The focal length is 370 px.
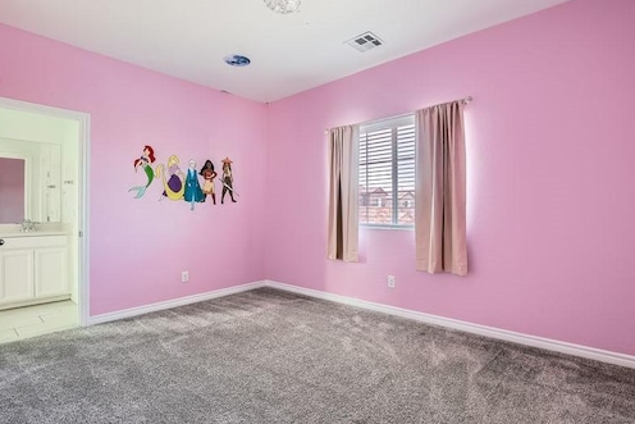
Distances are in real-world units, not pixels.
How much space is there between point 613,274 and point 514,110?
4.79 ft

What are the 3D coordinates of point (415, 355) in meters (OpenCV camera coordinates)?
(0.76, 1.11, 2.85)

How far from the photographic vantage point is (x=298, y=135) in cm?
491

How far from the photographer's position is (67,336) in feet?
10.8

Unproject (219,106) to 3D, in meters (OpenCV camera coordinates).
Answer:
(-1.26, -1.36, 4.76)

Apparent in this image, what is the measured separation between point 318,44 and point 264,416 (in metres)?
3.13

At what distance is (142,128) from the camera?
404 cm

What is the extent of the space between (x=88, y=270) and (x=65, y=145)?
7.41ft

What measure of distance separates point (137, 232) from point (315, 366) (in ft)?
8.26

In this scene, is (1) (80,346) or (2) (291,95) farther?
(2) (291,95)

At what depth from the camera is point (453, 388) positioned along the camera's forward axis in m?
2.33

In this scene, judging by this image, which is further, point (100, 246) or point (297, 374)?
point (100, 246)

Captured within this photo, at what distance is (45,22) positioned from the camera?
3118mm

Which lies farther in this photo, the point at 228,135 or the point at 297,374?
the point at 228,135

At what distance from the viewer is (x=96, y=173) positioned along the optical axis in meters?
3.69

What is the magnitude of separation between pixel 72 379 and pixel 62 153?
3676 millimetres

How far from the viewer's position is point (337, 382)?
245cm

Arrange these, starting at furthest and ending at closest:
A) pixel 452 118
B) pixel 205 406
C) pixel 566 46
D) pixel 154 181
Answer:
pixel 154 181 > pixel 452 118 > pixel 566 46 > pixel 205 406

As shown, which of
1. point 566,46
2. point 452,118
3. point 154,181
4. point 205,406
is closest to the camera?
point 205,406

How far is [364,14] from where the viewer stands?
118 inches

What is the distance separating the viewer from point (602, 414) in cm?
204

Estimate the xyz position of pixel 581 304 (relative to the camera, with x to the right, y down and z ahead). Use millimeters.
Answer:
(1999, 695, 2747)

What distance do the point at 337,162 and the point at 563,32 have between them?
2.41 m
